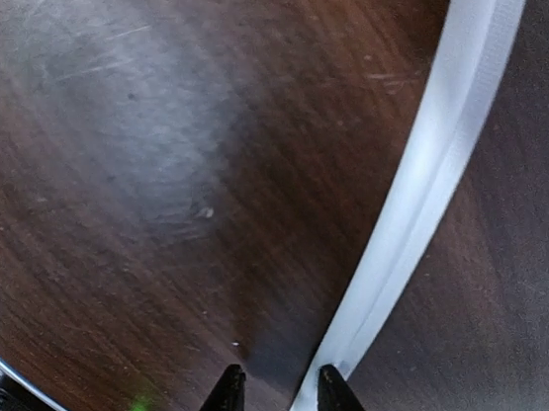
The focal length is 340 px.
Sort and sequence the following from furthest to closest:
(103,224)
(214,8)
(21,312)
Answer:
(21,312) > (103,224) > (214,8)

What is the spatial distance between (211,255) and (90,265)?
0.04m

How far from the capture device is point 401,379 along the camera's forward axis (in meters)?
0.10

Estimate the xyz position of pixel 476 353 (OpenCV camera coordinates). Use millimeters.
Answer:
(66, 49, 89)

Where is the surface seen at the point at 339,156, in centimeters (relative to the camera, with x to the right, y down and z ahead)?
(1.2, -0.9, 6.1)

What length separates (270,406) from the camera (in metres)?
0.11

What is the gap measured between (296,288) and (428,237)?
0.03 m

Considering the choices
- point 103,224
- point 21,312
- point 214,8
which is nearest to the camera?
point 214,8

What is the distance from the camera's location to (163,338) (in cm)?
9.2

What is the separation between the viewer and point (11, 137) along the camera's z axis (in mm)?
63

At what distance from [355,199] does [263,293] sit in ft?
0.11

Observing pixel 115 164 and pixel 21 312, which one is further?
pixel 21 312

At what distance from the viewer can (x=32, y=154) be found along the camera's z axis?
0.07 m

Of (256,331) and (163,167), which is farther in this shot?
(256,331)

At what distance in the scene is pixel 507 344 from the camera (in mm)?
87

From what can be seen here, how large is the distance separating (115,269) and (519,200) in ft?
0.33

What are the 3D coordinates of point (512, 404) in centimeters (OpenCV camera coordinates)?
(11.3, 9.5, 11.2)

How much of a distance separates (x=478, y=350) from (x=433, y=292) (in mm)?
38

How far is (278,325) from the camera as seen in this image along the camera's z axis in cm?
8.5

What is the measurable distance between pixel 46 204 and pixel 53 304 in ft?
0.14

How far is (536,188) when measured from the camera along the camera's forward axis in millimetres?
60

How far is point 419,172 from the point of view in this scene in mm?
62

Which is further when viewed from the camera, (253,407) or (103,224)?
(253,407)
